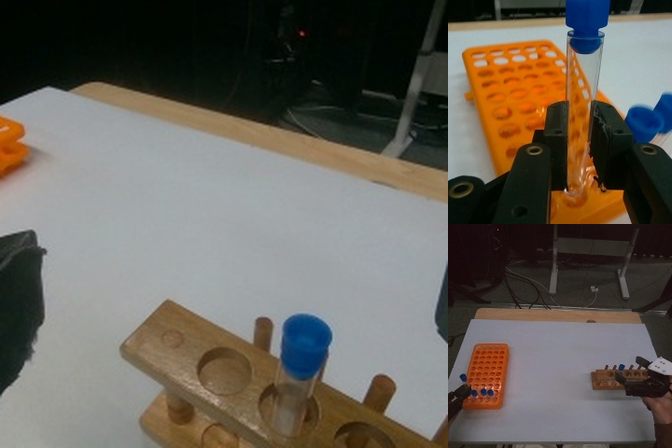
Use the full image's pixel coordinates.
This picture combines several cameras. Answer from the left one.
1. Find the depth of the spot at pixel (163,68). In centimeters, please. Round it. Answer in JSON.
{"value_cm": 165}
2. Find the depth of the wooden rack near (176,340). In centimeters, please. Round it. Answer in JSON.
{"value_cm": 18}
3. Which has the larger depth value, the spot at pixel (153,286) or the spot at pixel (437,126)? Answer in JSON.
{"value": "spot at pixel (437,126)"}
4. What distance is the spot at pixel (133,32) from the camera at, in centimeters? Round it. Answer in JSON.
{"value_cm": 159}
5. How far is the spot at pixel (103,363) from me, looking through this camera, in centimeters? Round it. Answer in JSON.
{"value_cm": 27}
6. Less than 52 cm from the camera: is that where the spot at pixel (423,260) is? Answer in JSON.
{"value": true}
